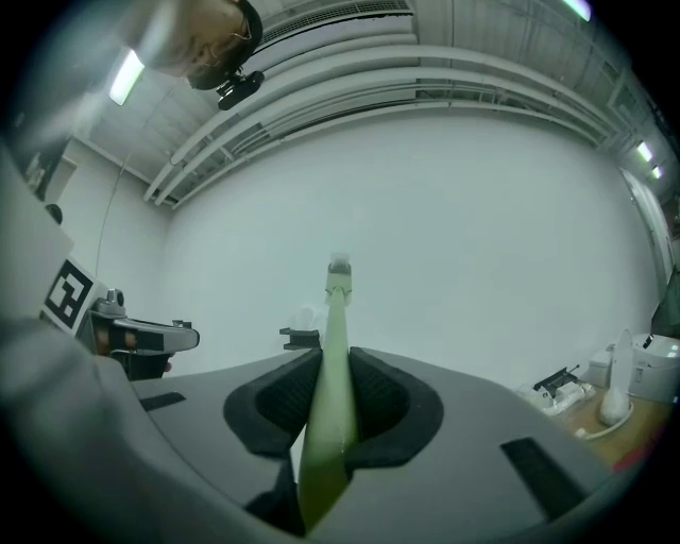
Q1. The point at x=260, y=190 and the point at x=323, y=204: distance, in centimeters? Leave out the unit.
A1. 58.2

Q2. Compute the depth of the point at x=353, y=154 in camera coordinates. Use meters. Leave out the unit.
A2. 0.922

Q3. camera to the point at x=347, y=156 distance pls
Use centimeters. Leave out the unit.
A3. 92.9

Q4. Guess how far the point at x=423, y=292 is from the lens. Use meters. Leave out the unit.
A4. 0.667

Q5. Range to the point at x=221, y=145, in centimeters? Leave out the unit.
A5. 97.5

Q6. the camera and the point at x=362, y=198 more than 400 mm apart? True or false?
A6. True

